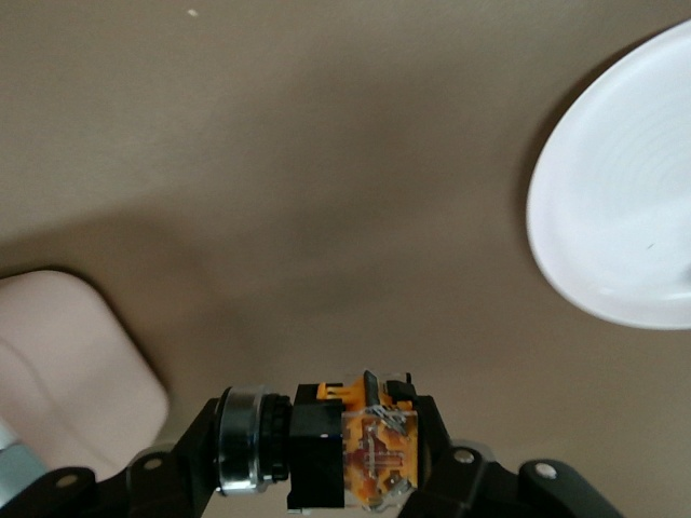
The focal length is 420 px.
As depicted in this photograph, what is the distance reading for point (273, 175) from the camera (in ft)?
0.954

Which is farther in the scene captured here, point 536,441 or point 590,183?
point 536,441

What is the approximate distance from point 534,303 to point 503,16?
7.46 inches

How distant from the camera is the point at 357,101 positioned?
0.258 m

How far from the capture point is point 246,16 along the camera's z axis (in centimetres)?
24.5

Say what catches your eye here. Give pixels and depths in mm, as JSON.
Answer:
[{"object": "pink plate", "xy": [626, 204], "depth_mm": 253}, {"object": "switch", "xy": [348, 448], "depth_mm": 130}]

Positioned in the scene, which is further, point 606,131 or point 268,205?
point 268,205

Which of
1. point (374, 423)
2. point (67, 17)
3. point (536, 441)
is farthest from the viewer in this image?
point (536, 441)

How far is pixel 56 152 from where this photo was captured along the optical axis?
1.024 feet

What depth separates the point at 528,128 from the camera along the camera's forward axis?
0.248 metres

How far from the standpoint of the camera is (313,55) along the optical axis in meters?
0.249

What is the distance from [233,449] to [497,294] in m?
0.231

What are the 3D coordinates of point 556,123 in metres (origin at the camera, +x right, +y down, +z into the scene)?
(0.123, -0.081, 0.243)

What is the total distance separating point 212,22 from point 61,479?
0.247m

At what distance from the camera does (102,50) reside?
0.269 m

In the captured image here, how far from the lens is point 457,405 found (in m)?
0.365

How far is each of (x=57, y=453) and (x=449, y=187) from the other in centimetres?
32.0

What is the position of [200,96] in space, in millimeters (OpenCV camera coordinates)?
(-97, -108, 273)
